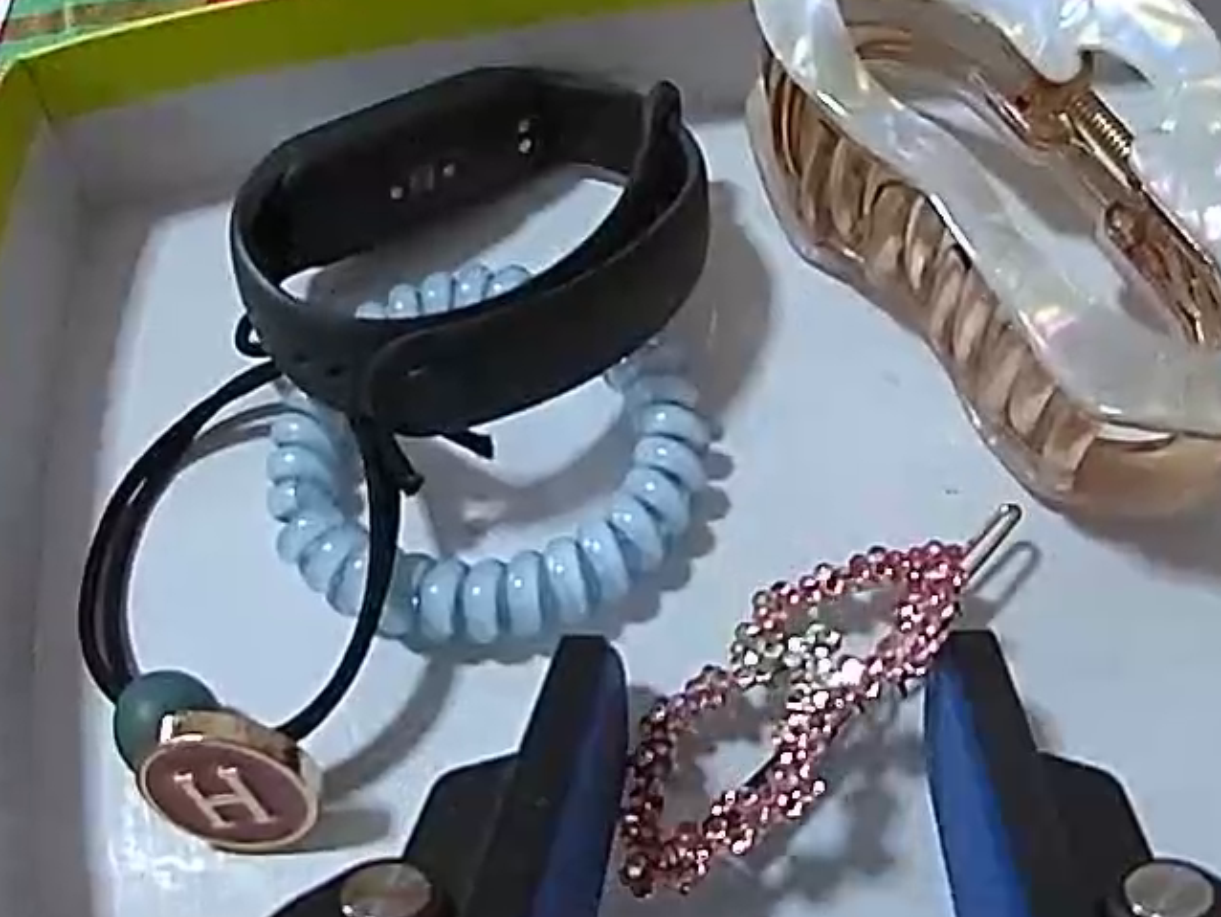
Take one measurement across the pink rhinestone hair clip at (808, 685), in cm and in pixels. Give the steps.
Real size ≈ 1.7 cm
Edges: (740, 622), (849, 724)
Size in the image = √((849 − 740)² + (724 − 622)²) = 149 px
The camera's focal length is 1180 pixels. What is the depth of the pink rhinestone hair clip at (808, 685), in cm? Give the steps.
Distance from the camera = focal length × real size ÷ size in the image = 1180 × 1.7 ÷ 149 = 13.5 cm
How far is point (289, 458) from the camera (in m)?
0.134
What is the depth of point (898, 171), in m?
0.134
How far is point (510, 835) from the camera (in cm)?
8.7
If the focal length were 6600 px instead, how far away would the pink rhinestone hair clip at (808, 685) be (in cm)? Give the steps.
Distance from the camera = focal length × real size ÷ size in the image = 6600 × 1.7 ÷ 149 = 75.3 cm
